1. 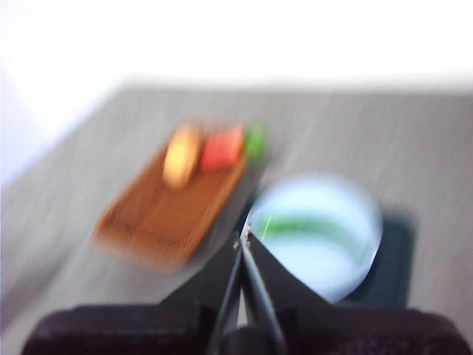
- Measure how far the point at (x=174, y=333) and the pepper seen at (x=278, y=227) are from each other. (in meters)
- 0.489m.
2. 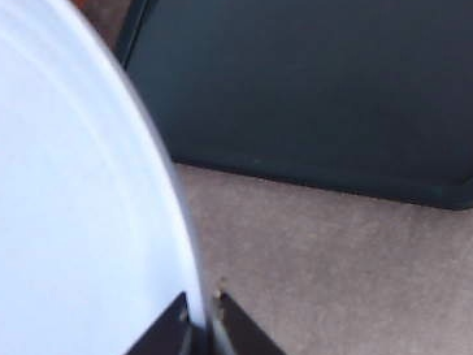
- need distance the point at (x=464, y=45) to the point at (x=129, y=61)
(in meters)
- 0.227m.
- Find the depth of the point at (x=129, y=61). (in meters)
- 0.431m.
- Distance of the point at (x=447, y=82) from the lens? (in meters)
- 0.368m.
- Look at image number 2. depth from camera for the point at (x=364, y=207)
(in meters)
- 0.355m.
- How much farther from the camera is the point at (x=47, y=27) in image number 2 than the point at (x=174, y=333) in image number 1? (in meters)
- 0.084m.
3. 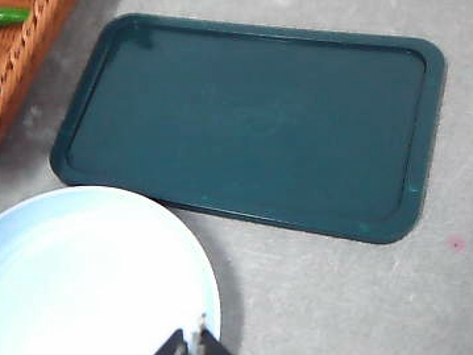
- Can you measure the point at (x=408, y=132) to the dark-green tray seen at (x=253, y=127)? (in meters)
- 0.105m.
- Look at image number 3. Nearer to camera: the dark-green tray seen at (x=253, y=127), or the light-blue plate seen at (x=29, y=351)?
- The light-blue plate.
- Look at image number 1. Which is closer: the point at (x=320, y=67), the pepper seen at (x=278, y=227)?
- The pepper seen at (x=278, y=227).
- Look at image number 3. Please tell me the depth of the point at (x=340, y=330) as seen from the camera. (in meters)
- 0.361m.
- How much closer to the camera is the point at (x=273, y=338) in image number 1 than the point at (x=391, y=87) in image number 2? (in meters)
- 0.300m.
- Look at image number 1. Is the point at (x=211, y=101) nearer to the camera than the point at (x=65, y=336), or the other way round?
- The point at (x=65, y=336).
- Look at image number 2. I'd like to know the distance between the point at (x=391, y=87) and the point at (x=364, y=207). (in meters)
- 0.079m.
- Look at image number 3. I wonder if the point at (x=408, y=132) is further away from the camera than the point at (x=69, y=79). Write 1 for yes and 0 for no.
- 0
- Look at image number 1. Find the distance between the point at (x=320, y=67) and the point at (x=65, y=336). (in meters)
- 0.815m.
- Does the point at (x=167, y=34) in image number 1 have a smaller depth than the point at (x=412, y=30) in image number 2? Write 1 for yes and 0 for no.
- 0
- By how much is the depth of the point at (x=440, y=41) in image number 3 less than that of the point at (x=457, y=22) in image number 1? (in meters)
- 0.156m.
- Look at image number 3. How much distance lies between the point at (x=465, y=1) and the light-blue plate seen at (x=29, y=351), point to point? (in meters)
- 0.403m.
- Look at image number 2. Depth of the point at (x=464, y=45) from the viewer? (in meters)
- 0.374m.
